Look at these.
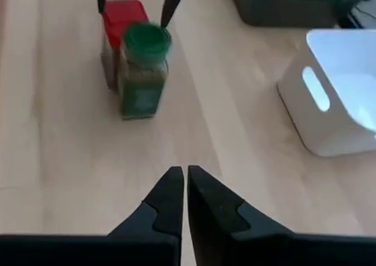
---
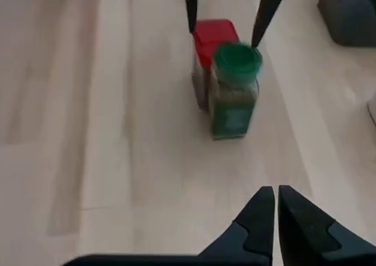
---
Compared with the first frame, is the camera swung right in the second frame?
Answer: No
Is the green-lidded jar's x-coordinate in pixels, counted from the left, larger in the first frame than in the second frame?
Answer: No
